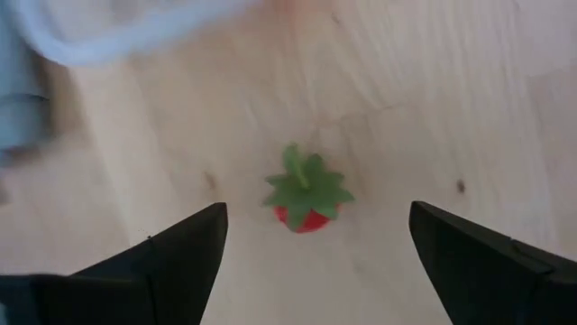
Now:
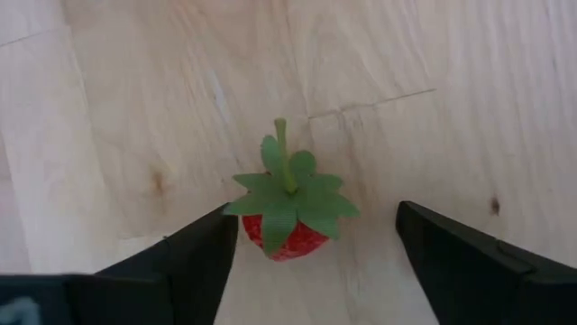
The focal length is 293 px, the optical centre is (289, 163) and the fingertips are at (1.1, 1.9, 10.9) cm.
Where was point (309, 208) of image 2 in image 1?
[319, 200]
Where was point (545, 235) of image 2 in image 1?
[500, 208]
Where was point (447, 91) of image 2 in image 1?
[421, 102]
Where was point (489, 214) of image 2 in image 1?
[457, 193]
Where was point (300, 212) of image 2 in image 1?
[313, 203]
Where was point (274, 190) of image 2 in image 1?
[294, 188]
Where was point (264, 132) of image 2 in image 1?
[285, 139]
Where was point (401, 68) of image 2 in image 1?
[385, 87]
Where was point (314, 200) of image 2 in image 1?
[322, 193]
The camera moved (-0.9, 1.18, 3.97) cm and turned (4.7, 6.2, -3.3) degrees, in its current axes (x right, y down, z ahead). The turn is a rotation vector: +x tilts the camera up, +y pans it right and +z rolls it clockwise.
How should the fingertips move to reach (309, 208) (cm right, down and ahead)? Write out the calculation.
Same point in image 1: (319, 200)
Lens distortion: small
Corrected for the turn = (319, 200) rotated by (-4.7, -6.2, 3.3) degrees = (284, 225)
Disparity in x = 284 - 309 = -25 px
Pixels from centre = 284 - 289 = -5 px
Depth = (focal length * move right - pixels from centre * move ahead) / disparity = (293 * (-0.9) - (-5) * 3.97) / (-25) = (-263.7 - (-19.85)) / (-25) = -243.85 / (-25) = 9.8 cm
Right of the camera = (x - centre x) * depth / focal length = (309 - 289) * 9.8 / 293 = 0.7 cm
Down from the camera = (y - centre y) * depth / focal length = (208 - 163) * 9.8 / 293 = 1.5 cm
Offset = (right, down, depth) - fingertips = (0.7, 1.5, 9.8) - (1.1, 1.9, 10.9) = (-0.4, -0.4, -1.1) cm
Is that point where the fingertips would close? yes
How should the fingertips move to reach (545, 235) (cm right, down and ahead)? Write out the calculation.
Same point in image 1: (500, 208)
Lens distortion: small
Corrected for the turn = (500, 208) rotated by (-4.7, -6.2, 3.3) degrees = (455, 240)
Disparity in x = 455 - 545 = -90 px
Pixels from centre = 455 - 289 = 166 px
Depth = (focal length * move right - pixels from centre * move ahead) / disparity = (293 * (-0.9) - 166 * 3.97) / (-90) = (-263.7 - 659.02) / (-90) = -922.72 / (-90) = 10.3 cm
Right of the camera = (x - centre x) * depth / focal length = (545 - 289) * 10.3 / 293 = 9.0 cm
Down from the camera = (y - centre y) * depth / focal length = (235 - 163) * 10.3 / 293 = 2.5 cm
Offset = (right, down, depth) - fingertips = (9.0, 2.5, 10.3) - (1.1, 1.9, 10.9) = (7.9, 0.6, -0.6) cm
Is that point where the fingertips would close? no
